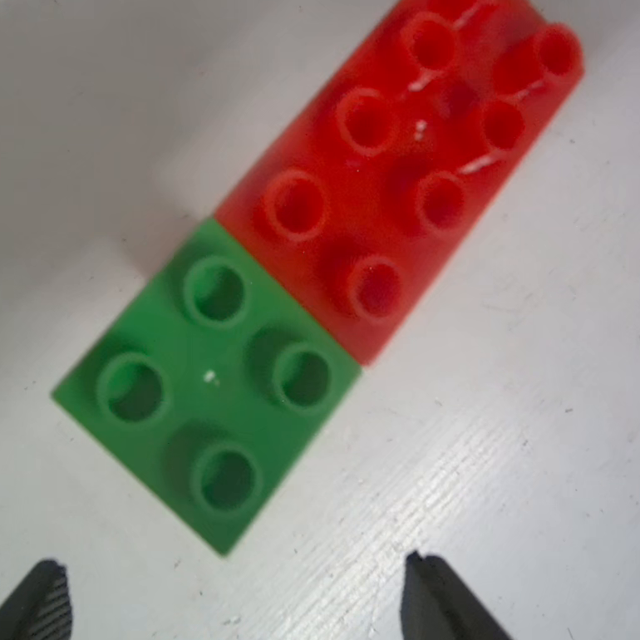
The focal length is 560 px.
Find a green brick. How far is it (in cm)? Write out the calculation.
Pixel: (206, 387)
Edges: (134, 474), (295, 301)
Size in pixels = sqrt((295 - 134)^2 + (474 - 301)^2) = 236 px
Real size: about 3.1 cm
Distance from the camera = focal length * real size / size in pixels = 560 * 3.1 / 236 = 7.4 cm
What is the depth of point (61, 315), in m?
0.201
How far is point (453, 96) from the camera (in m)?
0.089
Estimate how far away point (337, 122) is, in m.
0.081
